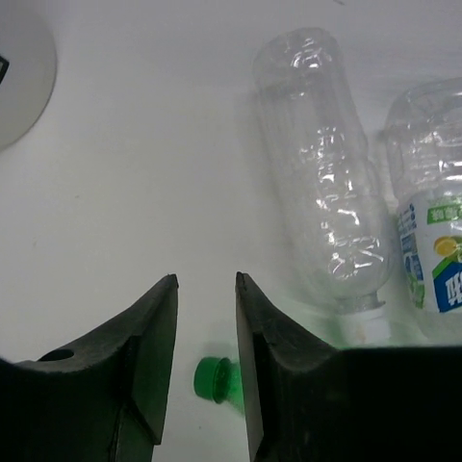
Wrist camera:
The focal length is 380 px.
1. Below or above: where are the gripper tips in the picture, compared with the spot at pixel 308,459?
Above.
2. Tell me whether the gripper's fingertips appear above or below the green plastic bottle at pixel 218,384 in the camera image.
Above.
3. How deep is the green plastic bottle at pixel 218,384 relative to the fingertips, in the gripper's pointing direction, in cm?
Approximately 0.8 cm.
